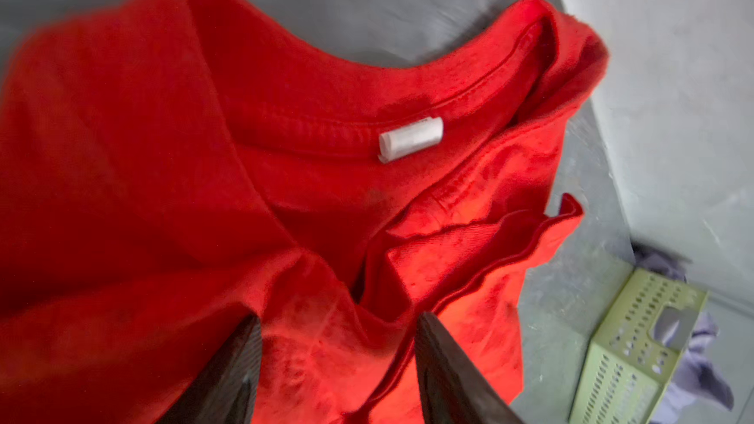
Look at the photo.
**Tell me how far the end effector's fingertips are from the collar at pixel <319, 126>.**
The separation between the fingertips and the collar at pixel <319, 126> measures 64 mm.

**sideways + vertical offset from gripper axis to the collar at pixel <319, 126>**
The in-plane displacement from the gripper axis to the collar at pixel <319, 126> amounts to 5 mm to the left and 57 mm up.

